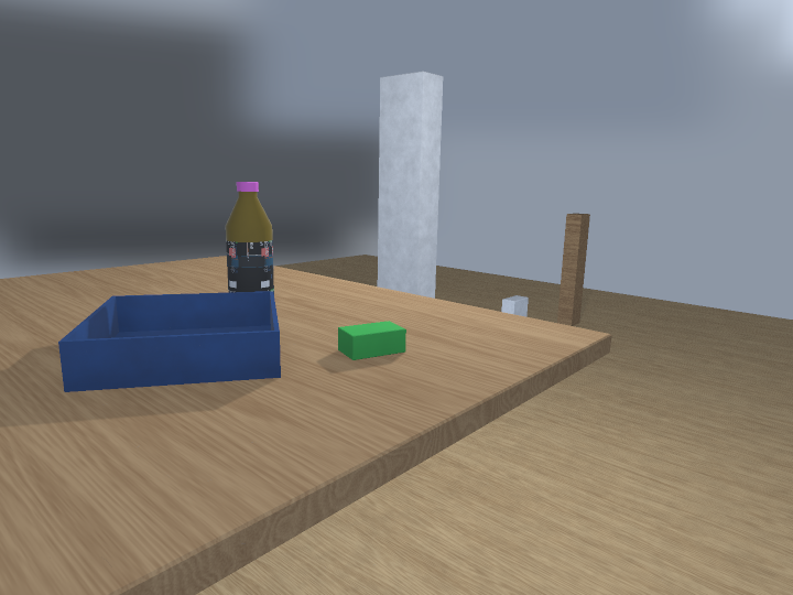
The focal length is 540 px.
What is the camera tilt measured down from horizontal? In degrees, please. 12
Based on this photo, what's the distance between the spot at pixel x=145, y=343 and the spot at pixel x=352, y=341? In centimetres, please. 22.2
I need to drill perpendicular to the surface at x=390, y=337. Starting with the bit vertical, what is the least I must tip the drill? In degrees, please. 89
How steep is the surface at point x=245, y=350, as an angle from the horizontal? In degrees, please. 90
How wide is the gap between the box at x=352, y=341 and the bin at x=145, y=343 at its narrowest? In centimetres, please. 7.4
